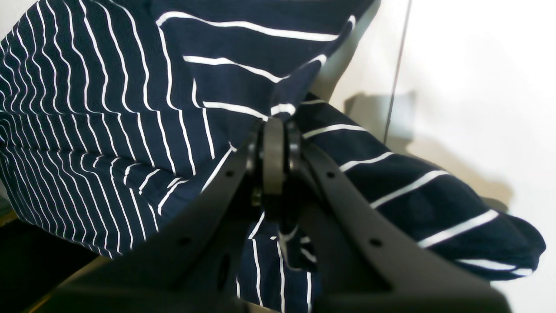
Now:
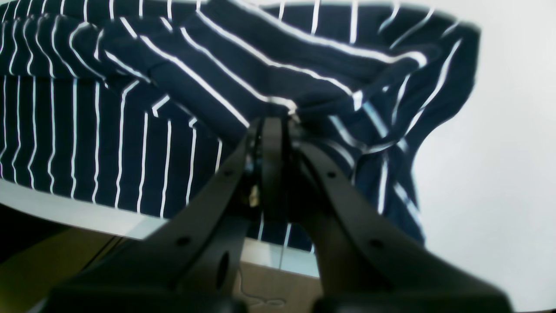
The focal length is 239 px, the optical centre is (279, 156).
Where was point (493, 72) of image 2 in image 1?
out of view
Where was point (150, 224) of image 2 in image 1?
hidden
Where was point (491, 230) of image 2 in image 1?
out of view
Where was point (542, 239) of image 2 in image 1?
out of view
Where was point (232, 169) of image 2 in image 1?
on the gripper
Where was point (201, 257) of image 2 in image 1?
on the gripper
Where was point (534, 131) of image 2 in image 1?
out of view
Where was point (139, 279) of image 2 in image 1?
on the gripper
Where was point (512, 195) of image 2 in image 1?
out of view
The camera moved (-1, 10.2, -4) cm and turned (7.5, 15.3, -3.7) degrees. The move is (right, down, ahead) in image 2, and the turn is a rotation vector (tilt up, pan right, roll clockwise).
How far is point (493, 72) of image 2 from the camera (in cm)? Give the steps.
Same point in image 1: out of view, so can't triangulate
Estimated depth ≈ 19.5 cm
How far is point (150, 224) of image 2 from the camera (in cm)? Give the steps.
Same point in image 1: hidden, so can't triangulate
Estimated depth ≈ 26.2 cm
